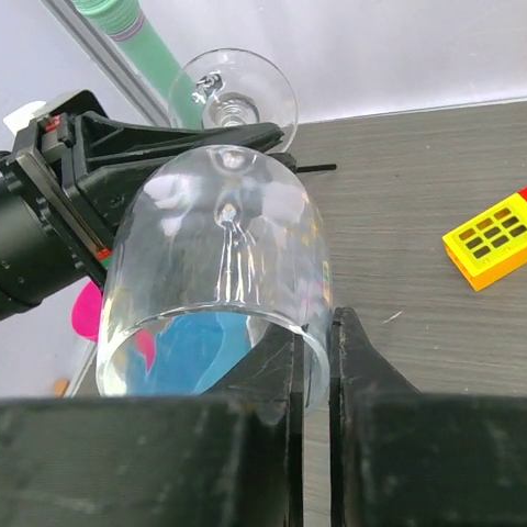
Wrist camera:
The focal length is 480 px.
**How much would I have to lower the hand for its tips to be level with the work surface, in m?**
0.343 m

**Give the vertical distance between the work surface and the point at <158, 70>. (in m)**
0.286 m

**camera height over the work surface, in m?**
0.466 m

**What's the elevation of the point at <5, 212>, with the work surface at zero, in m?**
0.377 m

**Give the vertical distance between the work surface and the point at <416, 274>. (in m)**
0.000 m

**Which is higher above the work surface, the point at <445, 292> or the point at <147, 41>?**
The point at <147, 41>

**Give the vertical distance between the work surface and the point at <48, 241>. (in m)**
0.362 m

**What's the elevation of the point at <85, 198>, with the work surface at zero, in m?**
0.377 m

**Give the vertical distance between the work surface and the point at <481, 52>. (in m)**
0.067 m

